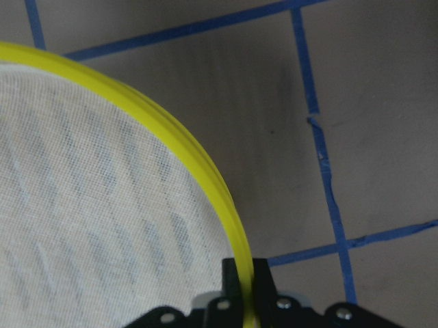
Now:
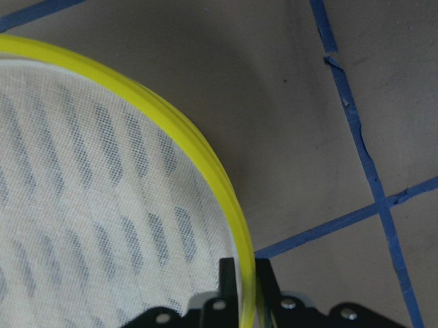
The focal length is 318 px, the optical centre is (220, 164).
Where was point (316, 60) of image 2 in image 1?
[300, 118]
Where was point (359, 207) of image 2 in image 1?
[322, 244]
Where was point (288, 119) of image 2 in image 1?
[270, 163]
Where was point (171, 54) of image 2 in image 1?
[184, 98]
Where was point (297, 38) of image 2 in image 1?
[286, 99]
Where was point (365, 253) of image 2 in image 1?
[322, 285]
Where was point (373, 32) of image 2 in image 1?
[351, 102]
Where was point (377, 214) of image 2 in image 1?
[336, 253]
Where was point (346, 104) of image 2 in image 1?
[321, 157]
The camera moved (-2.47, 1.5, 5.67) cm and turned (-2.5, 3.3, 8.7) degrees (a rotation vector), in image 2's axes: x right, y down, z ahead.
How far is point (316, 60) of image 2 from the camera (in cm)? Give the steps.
In image 1: (300, 118)
Lens distortion: small
Without the rotation = (300, 118) rotated by (2.5, -3.3, -8.7) degrees = (273, 94)
Parallax in x = 273 − 316 = -43 px
Pixels from centre = 273 − 220 = 53 px
Depth = (focal length × move right − pixels from centre × move ahead) / parallax = (318 × (-2.47) − 53 × 5.67) / (-43) = (-785.46 − 300.51) / (-43) = -1085.97 / (-43) = 25.3 cm
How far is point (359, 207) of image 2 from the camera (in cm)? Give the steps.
In image 1: (322, 244)
Lens distortion: small
Without the rotation = (322, 244) rotated by (2.5, -3.3, -8.7) degrees = (311, 214)
Parallax in x = 311 − 359 = -48 px
Pixels from centre = 311 − 220 = 91 px
Depth = (focal length × move right − pixels from centre × move ahead) / parallax = (318 × (-2.47) − 91 × 5.67) / (-48) = (-785.46 − 515.97) / (-48) = -1301.43 / (-48) = 27.1 cm
